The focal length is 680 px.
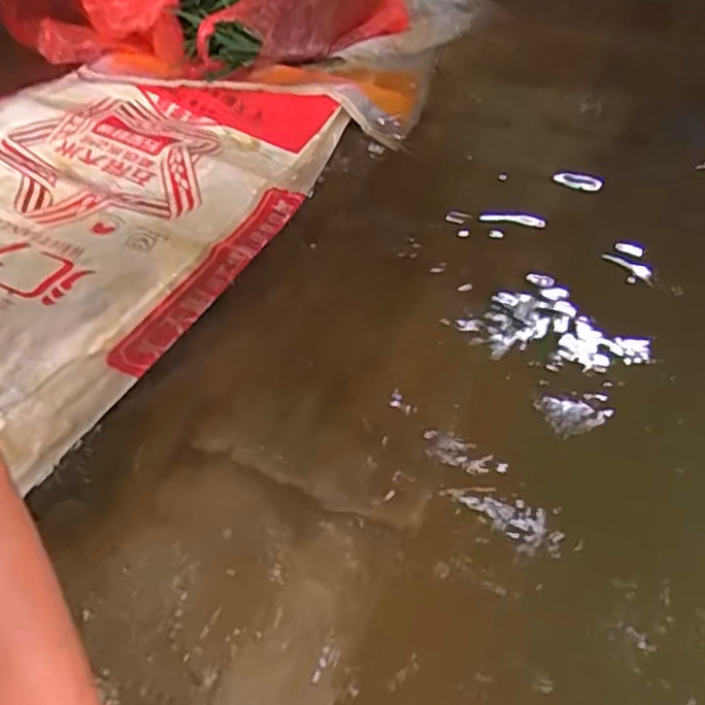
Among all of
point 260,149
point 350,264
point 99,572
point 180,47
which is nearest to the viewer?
point 99,572

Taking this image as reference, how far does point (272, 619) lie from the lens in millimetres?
496

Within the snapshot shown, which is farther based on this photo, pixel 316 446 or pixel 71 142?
pixel 71 142

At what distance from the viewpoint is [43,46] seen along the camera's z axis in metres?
1.008

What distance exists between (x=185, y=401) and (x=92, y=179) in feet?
1.083

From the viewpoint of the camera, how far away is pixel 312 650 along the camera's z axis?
485mm

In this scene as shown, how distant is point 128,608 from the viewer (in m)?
0.498

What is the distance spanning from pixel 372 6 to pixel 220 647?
3.465 ft

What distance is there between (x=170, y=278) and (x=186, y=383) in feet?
0.386

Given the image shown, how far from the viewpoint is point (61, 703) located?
34.7 centimetres

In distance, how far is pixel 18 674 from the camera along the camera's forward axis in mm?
335

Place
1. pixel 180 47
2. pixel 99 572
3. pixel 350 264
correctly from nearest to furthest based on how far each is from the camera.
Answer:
pixel 99 572
pixel 350 264
pixel 180 47

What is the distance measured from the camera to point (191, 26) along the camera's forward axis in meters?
0.980

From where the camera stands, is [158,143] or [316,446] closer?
[316,446]

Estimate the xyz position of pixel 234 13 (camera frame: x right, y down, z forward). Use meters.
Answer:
(-0.170, -0.490, 0.969)

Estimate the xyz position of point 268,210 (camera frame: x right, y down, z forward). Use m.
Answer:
(-0.102, -0.172, 0.823)

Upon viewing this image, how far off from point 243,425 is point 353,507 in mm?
152

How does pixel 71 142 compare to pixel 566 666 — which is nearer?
pixel 566 666

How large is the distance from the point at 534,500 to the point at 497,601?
0.089m

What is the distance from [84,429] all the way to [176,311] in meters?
0.157

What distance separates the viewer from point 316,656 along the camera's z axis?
484mm

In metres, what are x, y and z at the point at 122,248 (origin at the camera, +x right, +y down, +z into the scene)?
(-0.251, -0.113, 0.748)

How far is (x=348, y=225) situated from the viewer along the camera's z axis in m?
0.862
